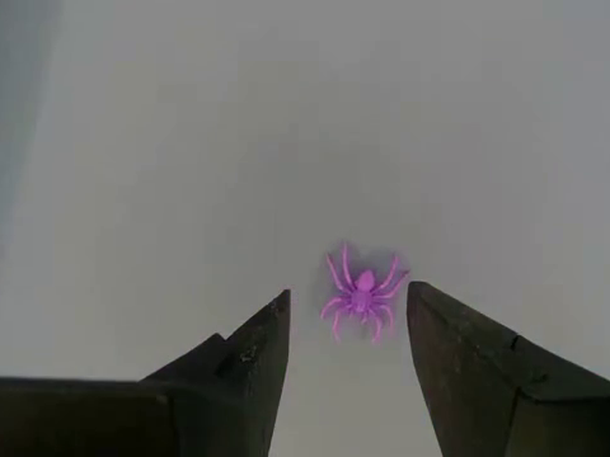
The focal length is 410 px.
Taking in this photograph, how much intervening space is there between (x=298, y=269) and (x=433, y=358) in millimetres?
68

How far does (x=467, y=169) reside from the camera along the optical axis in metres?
0.138

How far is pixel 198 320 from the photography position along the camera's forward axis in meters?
0.150

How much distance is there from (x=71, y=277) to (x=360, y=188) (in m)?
0.110

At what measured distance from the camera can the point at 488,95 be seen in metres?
0.134

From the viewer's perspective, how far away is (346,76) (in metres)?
0.135

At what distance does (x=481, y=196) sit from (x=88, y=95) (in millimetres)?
138

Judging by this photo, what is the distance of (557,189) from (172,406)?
0.467ft

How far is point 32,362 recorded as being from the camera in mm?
156

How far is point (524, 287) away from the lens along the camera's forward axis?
143mm

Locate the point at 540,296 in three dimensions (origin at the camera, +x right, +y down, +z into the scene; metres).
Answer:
(0.082, 0.024, 0.143)

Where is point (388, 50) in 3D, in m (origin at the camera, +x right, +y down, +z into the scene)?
(0.027, -0.058, 0.134)

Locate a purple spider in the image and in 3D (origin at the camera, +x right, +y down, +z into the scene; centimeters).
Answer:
(360,292), at (1.9, 2.3, 14.4)

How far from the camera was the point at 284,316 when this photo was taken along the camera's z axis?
0.292 ft

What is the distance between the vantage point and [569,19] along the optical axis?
13.0 centimetres
